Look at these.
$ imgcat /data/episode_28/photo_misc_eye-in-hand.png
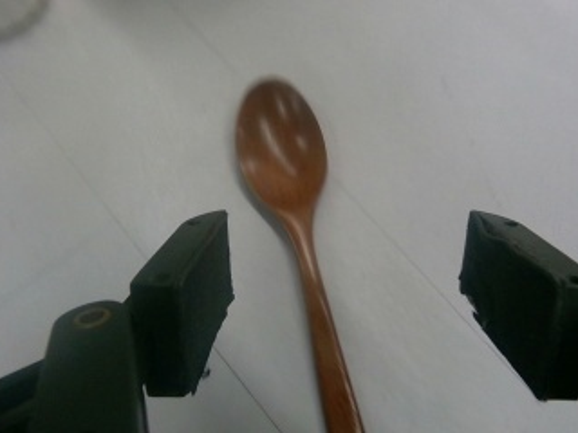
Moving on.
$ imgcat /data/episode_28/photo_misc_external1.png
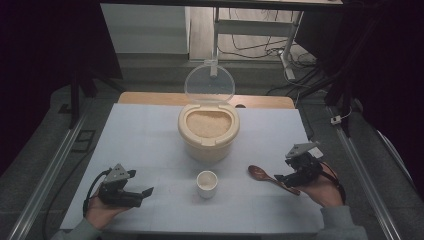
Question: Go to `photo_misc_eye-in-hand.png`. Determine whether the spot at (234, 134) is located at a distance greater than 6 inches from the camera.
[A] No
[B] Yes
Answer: [B] Yes

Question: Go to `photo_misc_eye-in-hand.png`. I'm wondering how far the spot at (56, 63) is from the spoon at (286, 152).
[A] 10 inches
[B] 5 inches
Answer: [B] 5 inches

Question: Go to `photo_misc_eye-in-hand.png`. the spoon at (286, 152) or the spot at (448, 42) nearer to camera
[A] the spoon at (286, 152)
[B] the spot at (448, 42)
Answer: [A] the spoon at (286, 152)

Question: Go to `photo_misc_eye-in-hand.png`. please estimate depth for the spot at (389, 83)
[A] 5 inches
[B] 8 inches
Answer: [B] 8 inches

